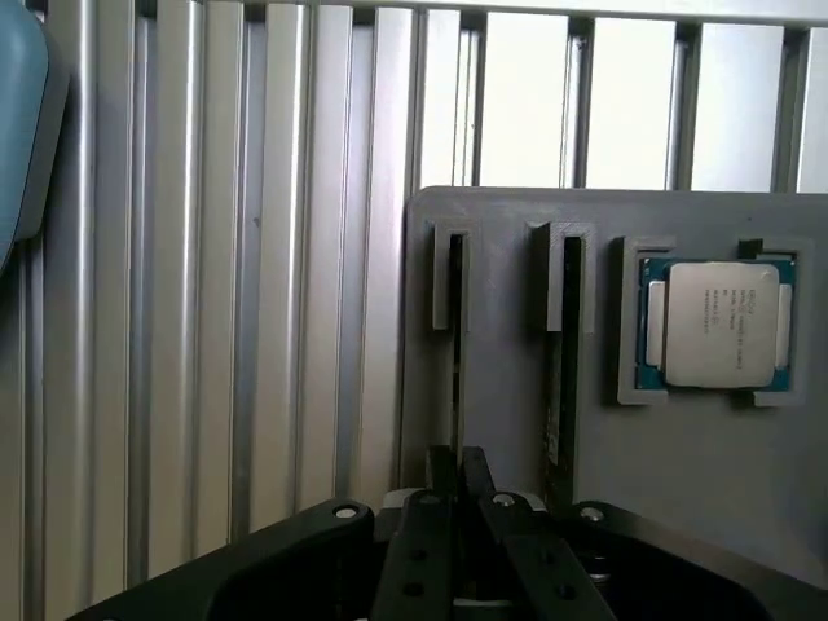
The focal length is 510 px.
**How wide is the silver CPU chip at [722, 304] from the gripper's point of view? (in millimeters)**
37 mm

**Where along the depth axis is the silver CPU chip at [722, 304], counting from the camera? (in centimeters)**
16.7 cm

